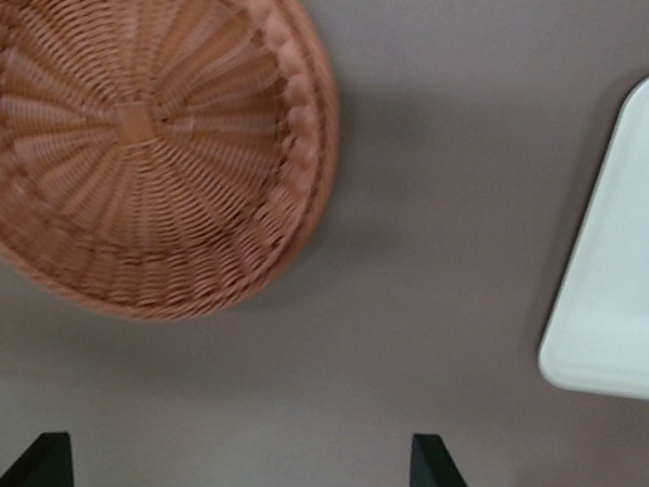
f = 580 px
**In the camera on the hand, the basket at pixel (121,116) is how much up or down from the gripper center line? (Unit: cm)**
11.1 up

**Estimate depth: the basket at pixel (121,116). (Unit: cm) Leave out the unit.**
43.1

